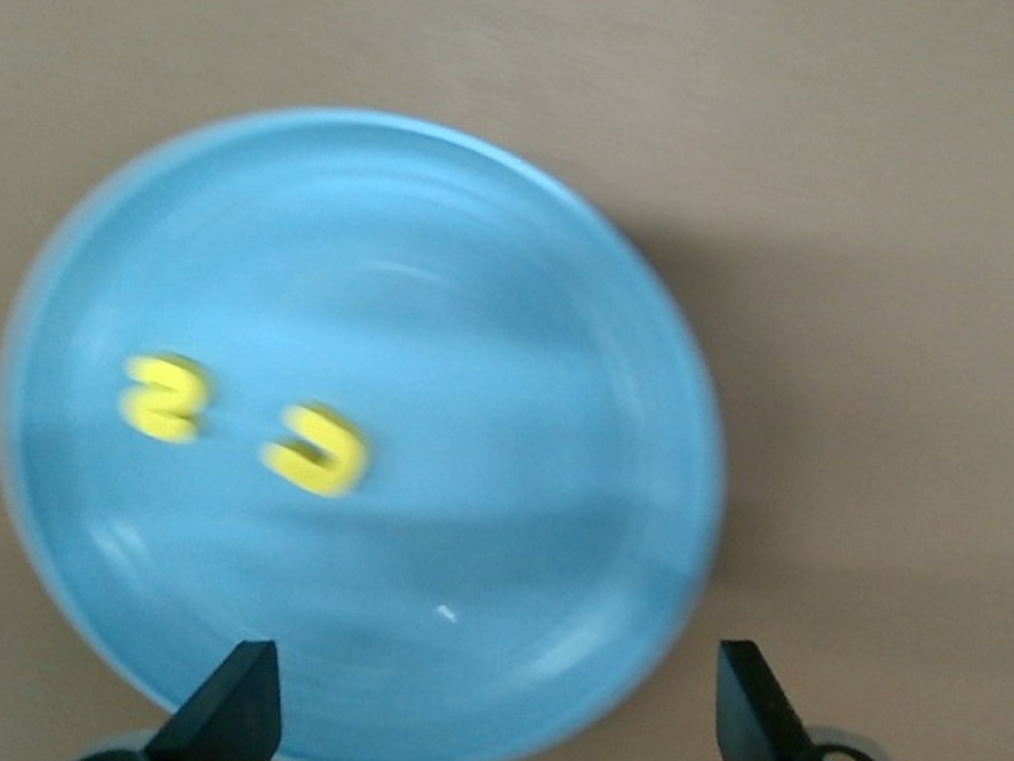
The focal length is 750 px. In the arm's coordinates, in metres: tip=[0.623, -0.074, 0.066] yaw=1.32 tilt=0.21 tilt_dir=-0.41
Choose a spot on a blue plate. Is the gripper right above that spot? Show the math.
Blue plate: at (352, 400)
Where the gripper would land: (519, 523)
Error right in the image ~ -0.048 m
Error up in the image ~ 0.038 m
Image right, in the arm's axes = (cos(yaw), sin(yaw)) = (cos(1.32), sin(1.32)) = (0.248, 0.969)
Image up, in the arm's axes = (-sin(yaw), cos(yaw)) = (-0.969, 0.248)
Move = error right * image right + error up * image up = -0.048 * (0.248, 0.969) + 0.038 * (-0.969, 0.248) = (-0.049, -0.037) m
Goal = tip + move = (0.623, -0.074) + (-0.049, -0.037) = (0.574, -0.111) m
Distance to move = sqrt((-0.049)**2 + (-0.037)**2) = 0.061 m
Lined up (within 0.02 m)? 0.061 >= 0.02, so no
